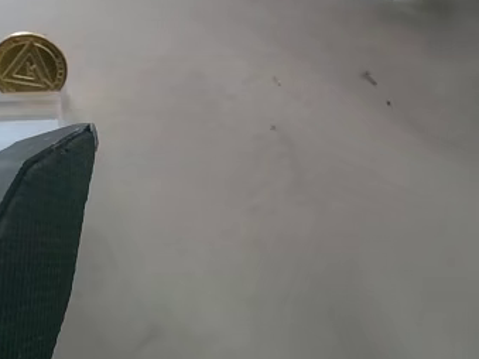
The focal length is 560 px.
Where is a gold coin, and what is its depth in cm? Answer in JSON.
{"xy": [26, 62], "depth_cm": 18.2}
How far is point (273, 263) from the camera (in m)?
0.164
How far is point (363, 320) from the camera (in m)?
0.154
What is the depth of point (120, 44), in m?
0.228
